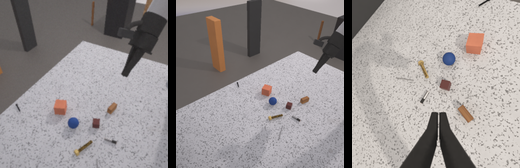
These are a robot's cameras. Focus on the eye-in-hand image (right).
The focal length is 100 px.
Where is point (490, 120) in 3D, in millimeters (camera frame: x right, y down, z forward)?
(145, 97, 273)

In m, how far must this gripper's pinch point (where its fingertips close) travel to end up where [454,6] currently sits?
0.47

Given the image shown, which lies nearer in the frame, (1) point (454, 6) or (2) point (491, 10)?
(2) point (491, 10)

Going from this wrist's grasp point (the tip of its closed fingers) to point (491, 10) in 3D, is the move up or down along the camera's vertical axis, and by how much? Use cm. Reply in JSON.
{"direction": "up", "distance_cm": 29.8}

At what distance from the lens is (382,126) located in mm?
378

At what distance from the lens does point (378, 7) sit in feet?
1.91

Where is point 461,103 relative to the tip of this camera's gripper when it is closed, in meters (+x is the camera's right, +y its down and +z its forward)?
(0.073, 0.020, 0.195)

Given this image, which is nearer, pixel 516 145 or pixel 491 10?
pixel 516 145

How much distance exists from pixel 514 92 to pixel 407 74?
352 mm

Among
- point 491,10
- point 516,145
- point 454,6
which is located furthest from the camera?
point 454,6

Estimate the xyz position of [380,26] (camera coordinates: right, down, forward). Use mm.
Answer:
(-280, -293, 534)

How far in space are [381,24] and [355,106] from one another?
1.350 ft

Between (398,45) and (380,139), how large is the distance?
0.37 meters

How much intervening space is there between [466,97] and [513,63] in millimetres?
165

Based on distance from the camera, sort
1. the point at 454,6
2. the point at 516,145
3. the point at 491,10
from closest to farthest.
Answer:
the point at 516,145, the point at 491,10, the point at 454,6

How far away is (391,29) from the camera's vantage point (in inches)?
19.74

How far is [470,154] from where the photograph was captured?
0.27 meters

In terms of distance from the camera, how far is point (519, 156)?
0.772 ft

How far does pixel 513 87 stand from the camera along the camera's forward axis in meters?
0.27

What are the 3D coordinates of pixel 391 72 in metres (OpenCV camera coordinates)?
(-0.181, -0.047, 0.430)

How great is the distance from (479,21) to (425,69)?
25.5cm

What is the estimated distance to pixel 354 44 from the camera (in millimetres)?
567

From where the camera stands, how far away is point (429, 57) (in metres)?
0.39

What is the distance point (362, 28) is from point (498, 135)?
30.88 inches

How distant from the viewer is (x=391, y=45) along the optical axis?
47.3 cm

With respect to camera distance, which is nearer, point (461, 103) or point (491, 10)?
point (461, 103)
